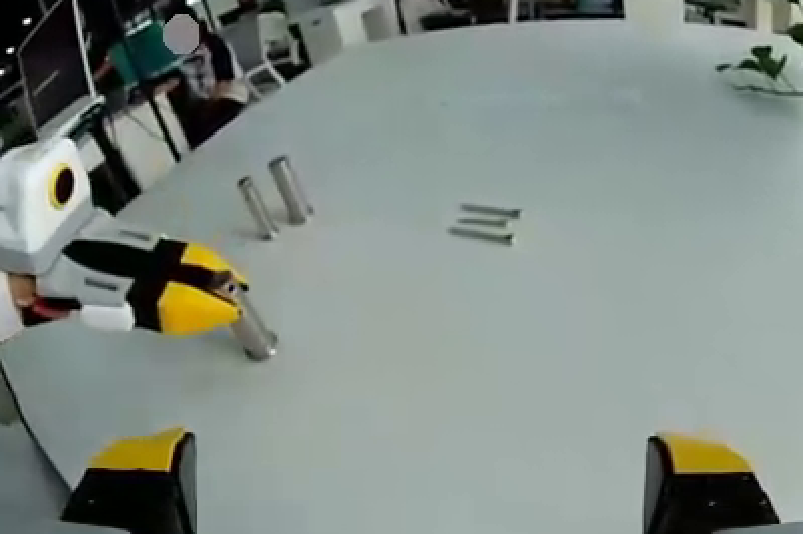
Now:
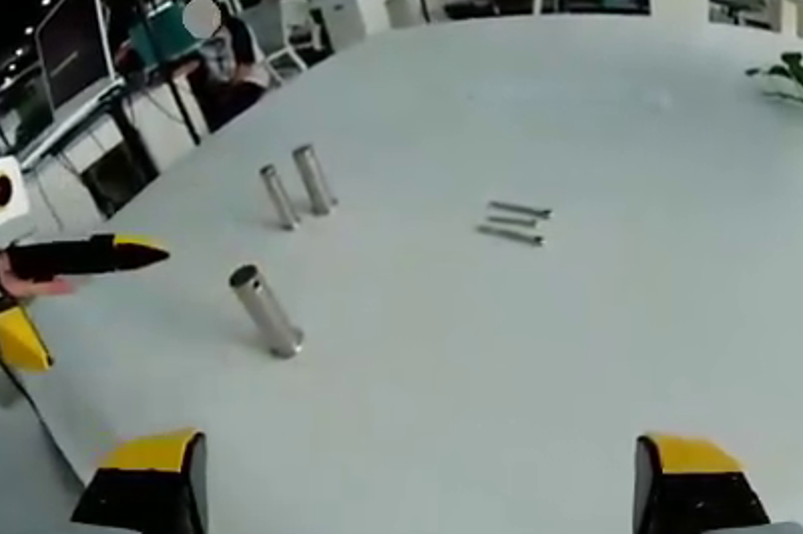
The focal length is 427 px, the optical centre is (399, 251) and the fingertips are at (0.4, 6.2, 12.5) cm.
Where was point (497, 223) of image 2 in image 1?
[467, 224]
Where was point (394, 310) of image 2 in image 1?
[370, 312]
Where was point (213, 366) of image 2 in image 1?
[192, 371]
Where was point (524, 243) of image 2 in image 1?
[497, 244]
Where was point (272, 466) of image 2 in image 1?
[253, 467]
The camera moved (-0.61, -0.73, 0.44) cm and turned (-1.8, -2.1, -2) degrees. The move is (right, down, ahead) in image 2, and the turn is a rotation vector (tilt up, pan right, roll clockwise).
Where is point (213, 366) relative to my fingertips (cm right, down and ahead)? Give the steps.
In image 1: (192, 371)
Lens distortion: too large to triangulate
Depth by eye: about 27.3 cm
Right of the camera: about -13.1 cm
Down from the camera: about 8.1 cm
From the fingertips = (right, down, depth) - fingertips = (-13.1, 8.1, 27.3) - (0.4, 6.2, 12.5) = (-13.5, 1.9, 14.8) cm
Between the fingers? no
